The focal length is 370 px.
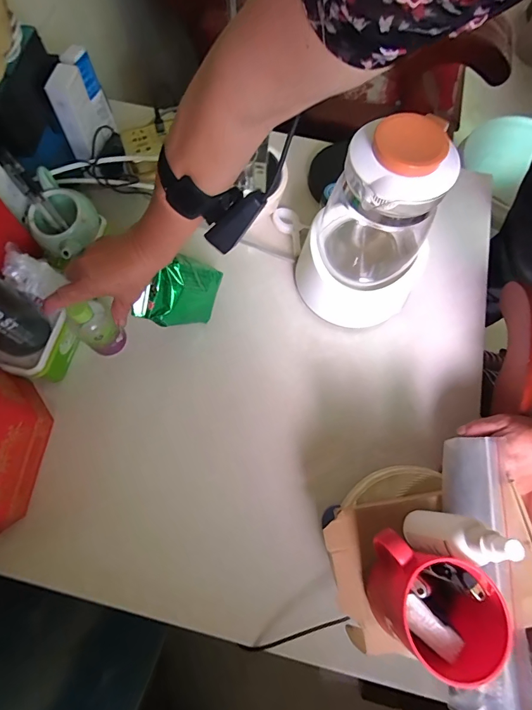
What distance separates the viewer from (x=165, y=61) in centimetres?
91.9

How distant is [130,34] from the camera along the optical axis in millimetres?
804

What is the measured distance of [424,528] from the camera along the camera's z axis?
34.8 centimetres

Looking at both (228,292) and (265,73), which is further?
(228,292)

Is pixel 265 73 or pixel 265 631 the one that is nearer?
pixel 265 73

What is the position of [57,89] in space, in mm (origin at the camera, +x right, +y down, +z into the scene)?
(-282, -358, 506)

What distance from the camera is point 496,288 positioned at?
70.2 centimetres

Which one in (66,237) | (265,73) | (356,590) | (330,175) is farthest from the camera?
(330,175)

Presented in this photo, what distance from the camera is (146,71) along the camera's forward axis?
35.43 inches

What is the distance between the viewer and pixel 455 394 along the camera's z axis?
1.764 ft

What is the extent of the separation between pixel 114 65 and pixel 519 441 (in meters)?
1.05

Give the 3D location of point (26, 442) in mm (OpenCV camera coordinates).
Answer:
(-296, 108, 463)

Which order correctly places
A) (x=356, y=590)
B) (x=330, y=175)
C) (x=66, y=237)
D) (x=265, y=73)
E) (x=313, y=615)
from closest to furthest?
(x=265, y=73) → (x=356, y=590) → (x=313, y=615) → (x=66, y=237) → (x=330, y=175)

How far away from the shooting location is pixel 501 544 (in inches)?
10.90

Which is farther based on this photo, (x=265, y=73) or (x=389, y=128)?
(x=389, y=128)

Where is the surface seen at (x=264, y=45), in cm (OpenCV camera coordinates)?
(-0.1, -20.0, 24.2)

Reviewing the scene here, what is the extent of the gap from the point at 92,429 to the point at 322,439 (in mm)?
327

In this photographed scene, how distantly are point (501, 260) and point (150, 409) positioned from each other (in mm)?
648

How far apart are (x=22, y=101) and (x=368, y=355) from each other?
58.2 cm

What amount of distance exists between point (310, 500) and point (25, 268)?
1.479 feet

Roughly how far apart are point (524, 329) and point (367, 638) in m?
0.43

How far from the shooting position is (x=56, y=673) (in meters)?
0.61

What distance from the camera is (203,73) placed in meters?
0.28
